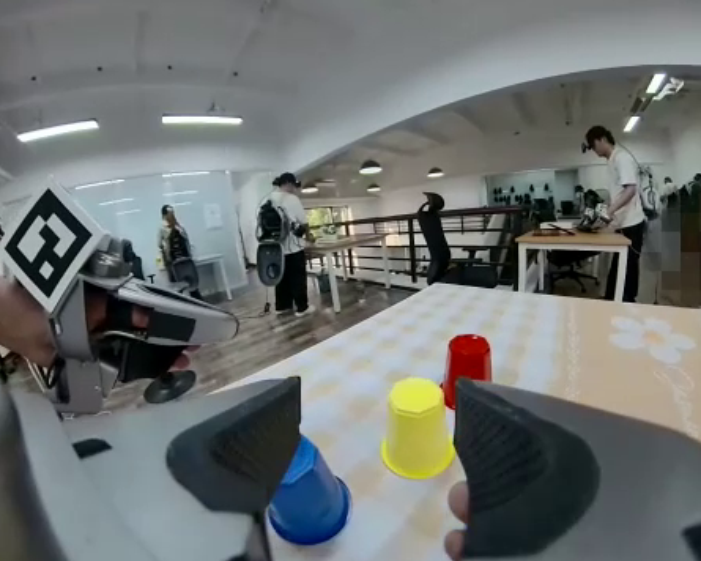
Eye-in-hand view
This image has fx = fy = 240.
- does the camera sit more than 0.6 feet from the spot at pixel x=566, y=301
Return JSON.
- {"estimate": true}
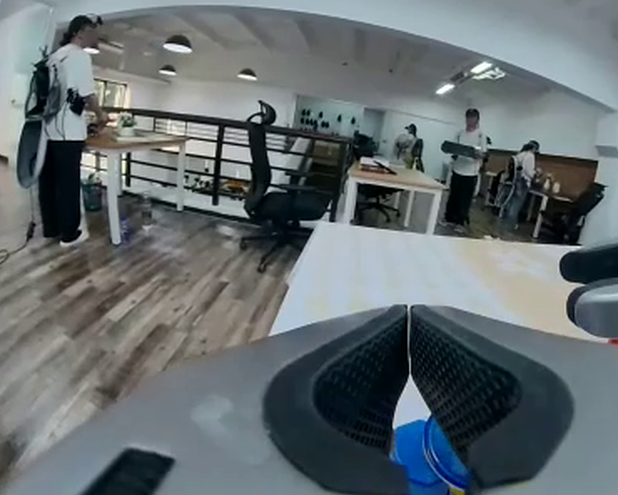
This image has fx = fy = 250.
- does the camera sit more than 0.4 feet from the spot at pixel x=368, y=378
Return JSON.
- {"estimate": false}
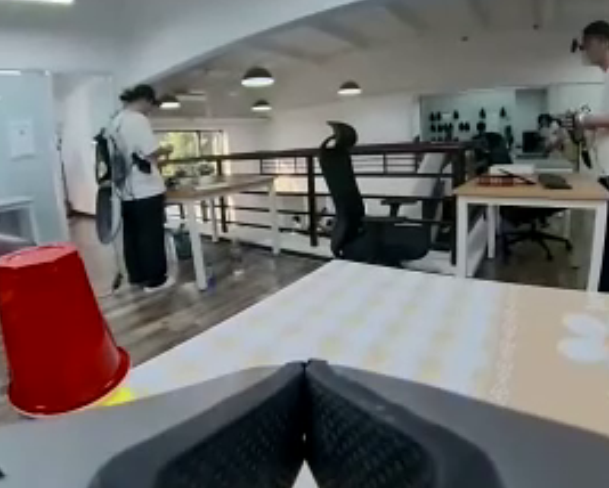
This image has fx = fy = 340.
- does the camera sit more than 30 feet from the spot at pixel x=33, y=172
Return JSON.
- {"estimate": false}
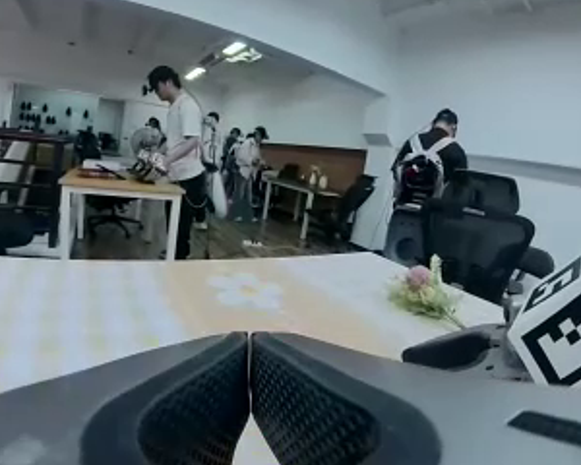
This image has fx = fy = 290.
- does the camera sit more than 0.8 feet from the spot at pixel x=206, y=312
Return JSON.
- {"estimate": true}
